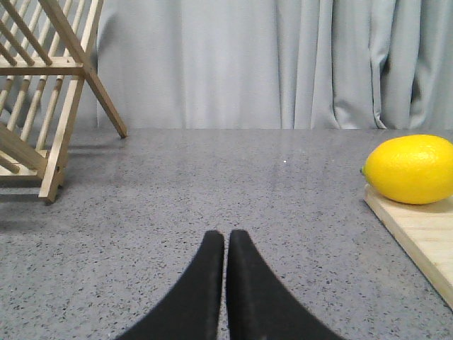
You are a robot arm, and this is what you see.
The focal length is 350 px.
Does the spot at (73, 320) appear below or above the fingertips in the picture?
The spot at (73, 320) appears below the fingertips in the picture.
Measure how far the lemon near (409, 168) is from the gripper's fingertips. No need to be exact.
Around 10 in to the lemon near (409, 168).
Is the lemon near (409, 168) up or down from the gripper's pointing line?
It's down.
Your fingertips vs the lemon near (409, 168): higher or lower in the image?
The fingertips are lower in the image.
